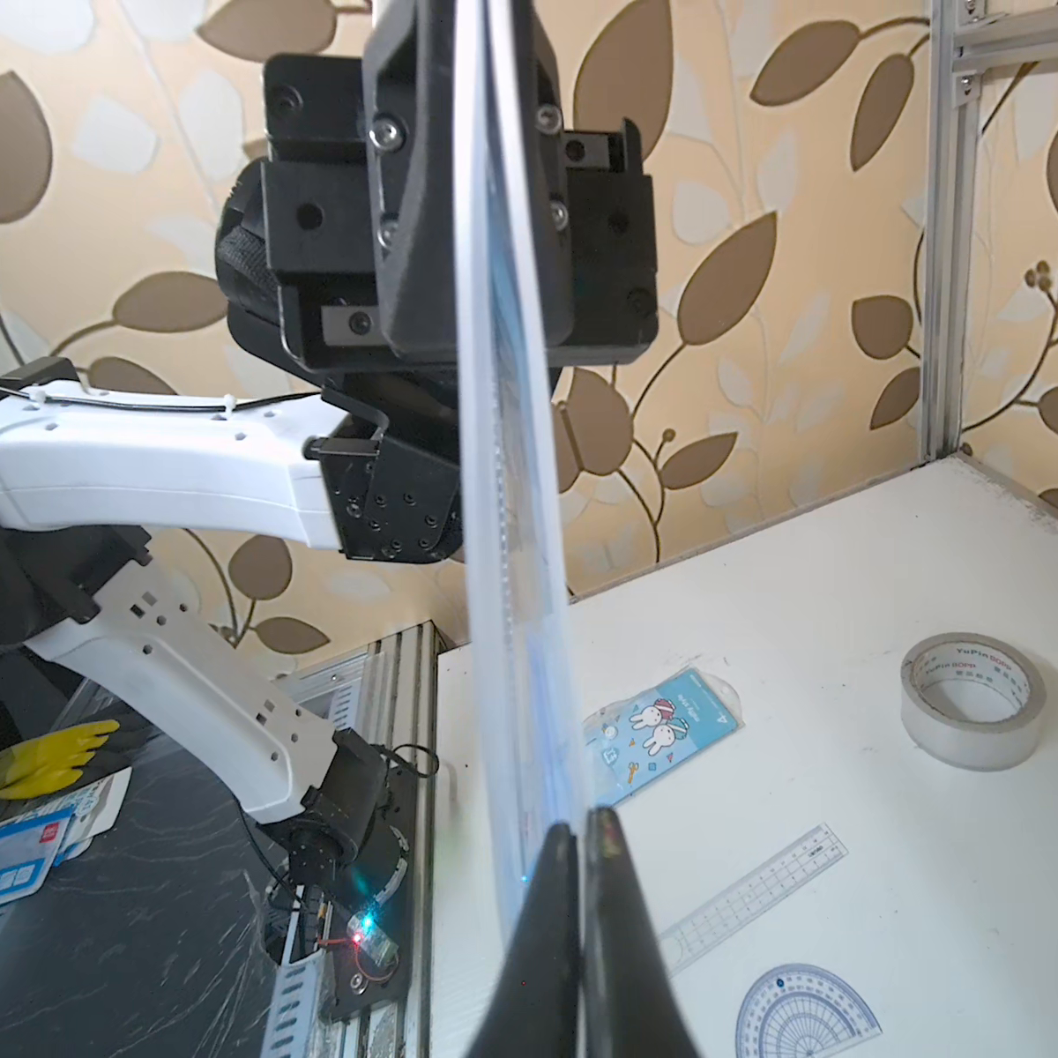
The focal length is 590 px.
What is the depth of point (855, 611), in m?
0.616
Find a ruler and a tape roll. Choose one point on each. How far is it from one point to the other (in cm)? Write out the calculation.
Ruler: pixel (816, 850), depth ≈ 44.8 cm
Tape roll: pixel (970, 681), depth ≈ 50.0 cm
Offset in the image plane ≈ 18.4 cm
Depth offset = 50.0 - 44.8 = 5.2 cm
Distance = sqrt(offset in the image plane^2 + depth offset^2) = sqrt(18.4^2 + 5.2^2) = 19.1 cm
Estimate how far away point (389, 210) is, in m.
0.130
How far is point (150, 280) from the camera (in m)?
0.576
